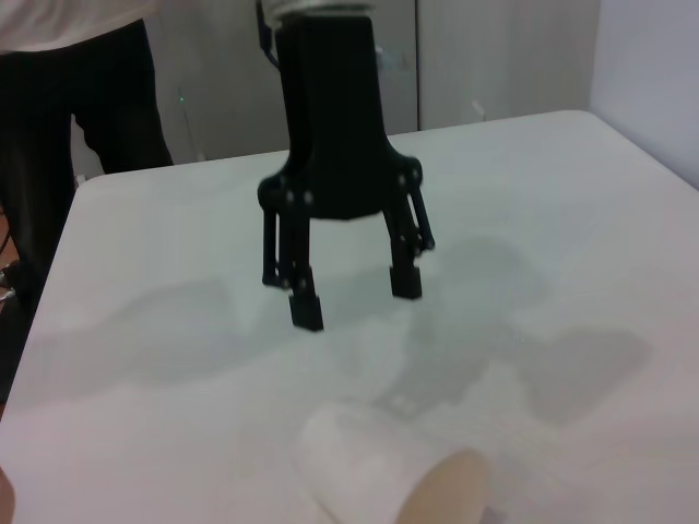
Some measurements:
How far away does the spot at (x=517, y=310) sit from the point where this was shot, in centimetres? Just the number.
51.1

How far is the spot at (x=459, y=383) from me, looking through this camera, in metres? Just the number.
0.449

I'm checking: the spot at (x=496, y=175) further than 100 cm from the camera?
no

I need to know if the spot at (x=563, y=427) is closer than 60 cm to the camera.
yes

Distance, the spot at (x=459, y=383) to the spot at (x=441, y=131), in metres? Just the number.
0.421

